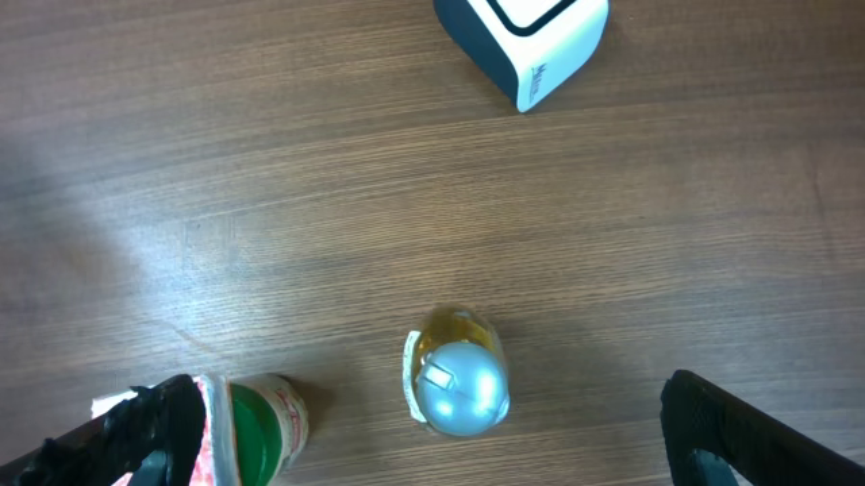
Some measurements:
Input: What's the forward offset of the green lid at (257, 424) from the fingertips along the tool axis (mm)?
Output: around 87 millimeters
Input: According to the camera on the gripper, do we move up or down to point at the green lid at (257, 424)?
Output: down
Input: Relative to where the hand is now, is the green lid at (257, 424) left or right?
Output: left
